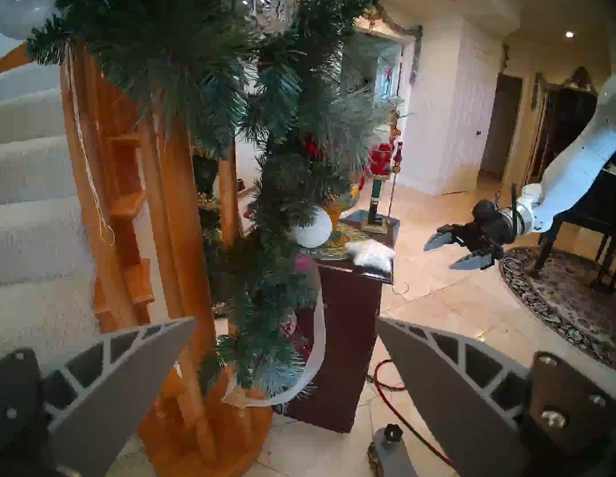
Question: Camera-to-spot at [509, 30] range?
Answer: 2.97 metres

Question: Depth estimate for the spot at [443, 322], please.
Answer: 1.56 metres

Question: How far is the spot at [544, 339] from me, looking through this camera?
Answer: 1.44 metres

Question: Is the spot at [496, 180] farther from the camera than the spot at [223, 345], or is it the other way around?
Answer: the spot at [496, 180]

